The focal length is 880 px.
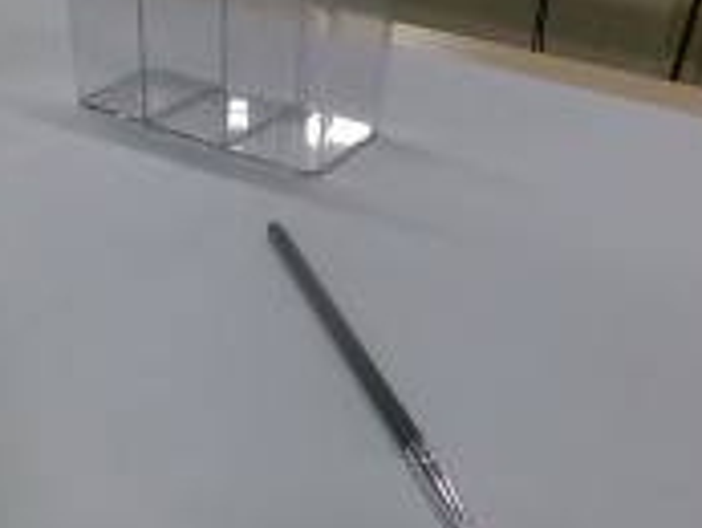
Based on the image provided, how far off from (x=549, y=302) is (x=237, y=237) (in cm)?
10.4

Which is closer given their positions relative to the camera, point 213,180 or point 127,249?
point 127,249

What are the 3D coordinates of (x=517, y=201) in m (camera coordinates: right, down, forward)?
(0.060, -0.023, 0.338)

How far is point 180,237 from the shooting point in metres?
0.298

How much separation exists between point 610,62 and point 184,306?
1.377 meters

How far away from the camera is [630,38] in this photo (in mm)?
1485

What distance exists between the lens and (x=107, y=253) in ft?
0.933

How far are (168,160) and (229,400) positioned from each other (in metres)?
0.145

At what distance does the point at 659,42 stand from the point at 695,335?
4.279ft

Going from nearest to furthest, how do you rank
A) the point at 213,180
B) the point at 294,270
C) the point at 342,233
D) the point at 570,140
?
the point at 294,270 → the point at 342,233 → the point at 213,180 → the point at 570,140

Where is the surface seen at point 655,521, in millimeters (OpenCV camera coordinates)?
(69, 60, 208)

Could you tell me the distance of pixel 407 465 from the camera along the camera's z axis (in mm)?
216

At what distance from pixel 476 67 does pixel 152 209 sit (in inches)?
8.41

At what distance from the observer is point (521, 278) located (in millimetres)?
292

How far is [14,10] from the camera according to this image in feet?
1.613

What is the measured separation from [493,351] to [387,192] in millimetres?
97

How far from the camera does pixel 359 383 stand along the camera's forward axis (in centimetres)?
24.1

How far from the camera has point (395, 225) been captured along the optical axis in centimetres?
31.7

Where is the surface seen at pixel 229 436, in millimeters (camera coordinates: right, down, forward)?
(-31, 44, 218)

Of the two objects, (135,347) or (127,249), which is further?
(127,249)

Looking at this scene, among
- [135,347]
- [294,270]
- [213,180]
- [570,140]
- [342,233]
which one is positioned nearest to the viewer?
[135,347]

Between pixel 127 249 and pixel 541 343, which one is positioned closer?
pixel 541 343

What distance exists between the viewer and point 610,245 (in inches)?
12.43
